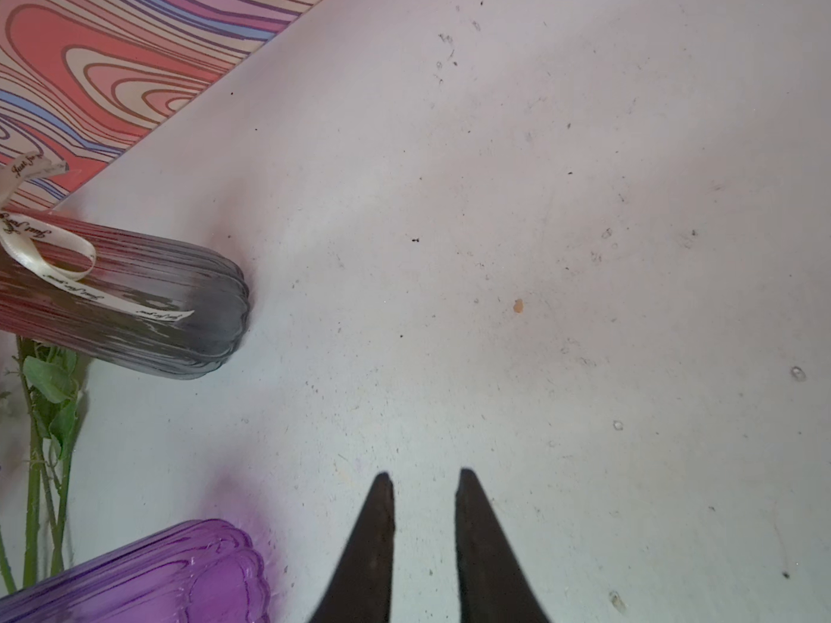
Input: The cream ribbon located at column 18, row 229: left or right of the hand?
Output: left
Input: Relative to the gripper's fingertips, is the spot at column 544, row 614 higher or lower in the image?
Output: lower
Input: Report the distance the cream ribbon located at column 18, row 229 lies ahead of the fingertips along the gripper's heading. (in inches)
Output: 5.5 in
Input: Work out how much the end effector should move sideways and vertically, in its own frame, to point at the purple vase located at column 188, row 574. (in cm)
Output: left 12.5 cm and down 15.7 cm
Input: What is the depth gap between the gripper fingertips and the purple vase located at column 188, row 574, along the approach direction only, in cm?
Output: 6.6 cm
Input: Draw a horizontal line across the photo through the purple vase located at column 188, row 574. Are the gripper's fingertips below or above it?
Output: above
